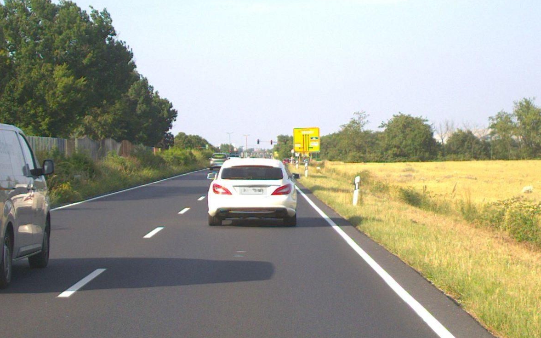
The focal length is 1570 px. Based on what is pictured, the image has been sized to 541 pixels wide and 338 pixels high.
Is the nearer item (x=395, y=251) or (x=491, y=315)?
(x=491, y=315)

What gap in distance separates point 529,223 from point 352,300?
25824 millimetres

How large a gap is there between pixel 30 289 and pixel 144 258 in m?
5.68

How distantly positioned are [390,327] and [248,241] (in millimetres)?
13349

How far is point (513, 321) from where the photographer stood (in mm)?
13636

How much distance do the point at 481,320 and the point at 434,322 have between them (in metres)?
0.49

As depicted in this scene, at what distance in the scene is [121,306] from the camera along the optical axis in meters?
15.8

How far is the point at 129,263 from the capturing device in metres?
22.0

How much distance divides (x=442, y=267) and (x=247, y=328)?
24.2ft

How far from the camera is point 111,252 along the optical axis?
24.3 meters

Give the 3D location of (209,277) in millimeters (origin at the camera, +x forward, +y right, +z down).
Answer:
(19478, -749, 1334)

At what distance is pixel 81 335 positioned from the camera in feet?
44.0

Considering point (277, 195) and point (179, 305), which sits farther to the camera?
point (277, 195)

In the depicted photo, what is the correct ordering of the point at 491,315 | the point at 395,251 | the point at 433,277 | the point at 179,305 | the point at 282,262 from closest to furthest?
the point at 491,315
the point at 179,305
the point at 433,277
the point at 282,262
the point at 395,251

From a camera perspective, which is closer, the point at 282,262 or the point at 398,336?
the point at 398,336

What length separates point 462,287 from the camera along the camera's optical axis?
689 inches

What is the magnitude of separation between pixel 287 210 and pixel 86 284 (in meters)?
13.6

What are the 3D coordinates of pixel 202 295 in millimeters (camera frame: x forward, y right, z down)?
(17016, -731, 1357)

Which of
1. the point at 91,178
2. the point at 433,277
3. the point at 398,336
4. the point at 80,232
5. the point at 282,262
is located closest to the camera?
the point at 398,336

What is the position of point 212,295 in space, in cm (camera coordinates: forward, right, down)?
(1673, -61, 134)

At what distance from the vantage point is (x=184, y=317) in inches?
584

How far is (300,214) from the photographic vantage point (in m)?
31.7

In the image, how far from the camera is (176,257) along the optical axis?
23.2m
